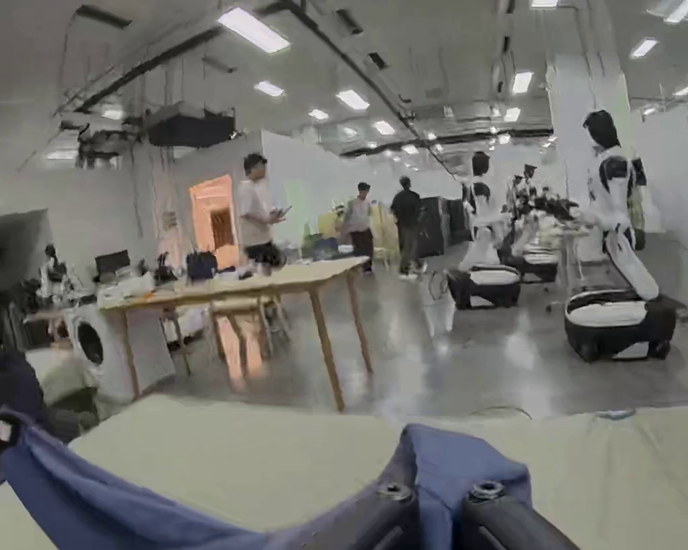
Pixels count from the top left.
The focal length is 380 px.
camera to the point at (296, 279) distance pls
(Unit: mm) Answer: 1897 millimeters.
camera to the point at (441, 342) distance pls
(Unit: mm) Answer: 2851 millimeters.
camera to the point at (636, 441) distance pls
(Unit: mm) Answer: 561 millimeters.
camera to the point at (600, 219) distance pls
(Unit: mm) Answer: 1707 millimeters.
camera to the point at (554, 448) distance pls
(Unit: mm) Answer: 638 millimeters.
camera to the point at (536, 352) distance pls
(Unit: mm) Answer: 2256 millimeters.
